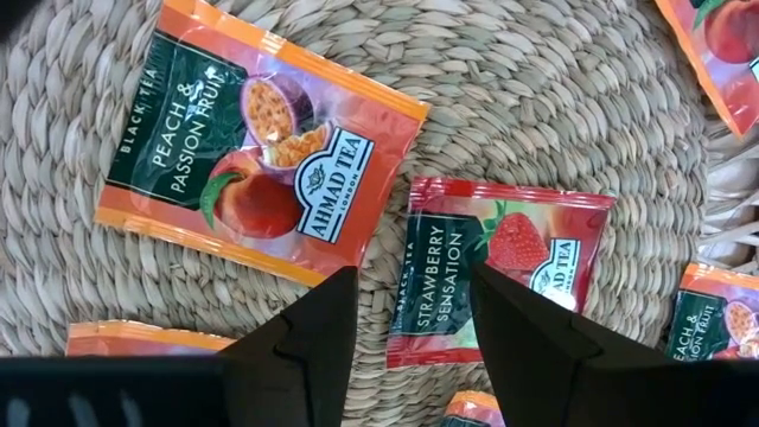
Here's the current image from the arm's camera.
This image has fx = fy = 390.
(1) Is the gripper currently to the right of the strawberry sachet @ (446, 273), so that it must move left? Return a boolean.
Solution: False
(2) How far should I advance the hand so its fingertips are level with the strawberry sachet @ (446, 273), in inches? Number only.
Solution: 0.6
